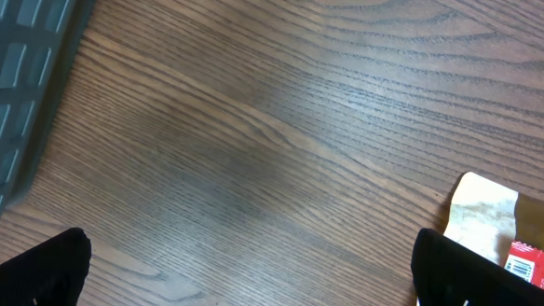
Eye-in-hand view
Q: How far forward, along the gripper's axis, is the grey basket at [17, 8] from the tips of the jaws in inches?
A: 3.7 inches.
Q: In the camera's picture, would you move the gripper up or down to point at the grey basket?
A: Camera frame says up.
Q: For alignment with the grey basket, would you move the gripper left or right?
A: My answer: left.
